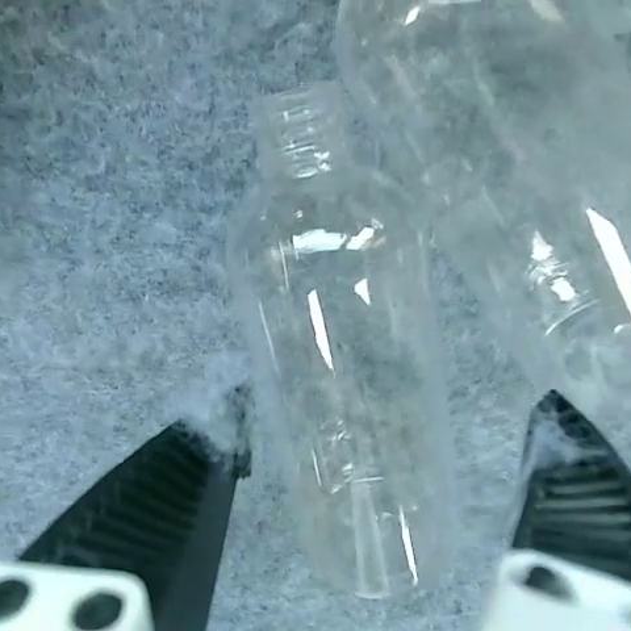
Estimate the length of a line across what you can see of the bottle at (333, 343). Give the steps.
Physical span ≈ 4.7 cm
Edges: (253, 359), (432, 324)
Span in pixels = √((432 - 253)² + (359 - 324)²) = 182 px
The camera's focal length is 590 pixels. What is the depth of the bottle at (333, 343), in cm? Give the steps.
Distance = focal length · physical span / span in pixels = 590 · 4.7 / 182 = 15.2 cm
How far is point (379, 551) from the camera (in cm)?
18.2
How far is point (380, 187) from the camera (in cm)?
13.5
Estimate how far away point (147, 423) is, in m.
0.17
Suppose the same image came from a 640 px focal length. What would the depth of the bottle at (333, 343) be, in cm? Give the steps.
Distance = focal length · physical span / span in pixels = 640 · 4.7 / 182 = 16.5 cm
